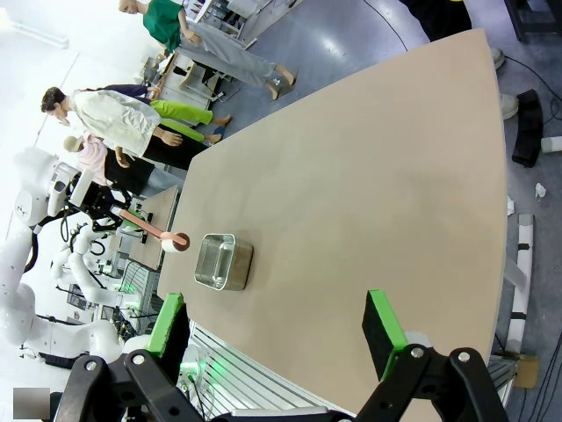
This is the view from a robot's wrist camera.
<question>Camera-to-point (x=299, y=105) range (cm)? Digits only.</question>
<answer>73.3</answer>
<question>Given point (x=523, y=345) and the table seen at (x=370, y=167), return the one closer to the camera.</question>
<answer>table seen at (x=370, y=167)</answer>
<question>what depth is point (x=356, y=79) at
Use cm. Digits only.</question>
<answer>59.0</answer>
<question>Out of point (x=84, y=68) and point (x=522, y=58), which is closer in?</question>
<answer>point (x=522, y=58)</answer>
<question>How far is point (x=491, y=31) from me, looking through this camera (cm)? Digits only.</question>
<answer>116.3</answer>
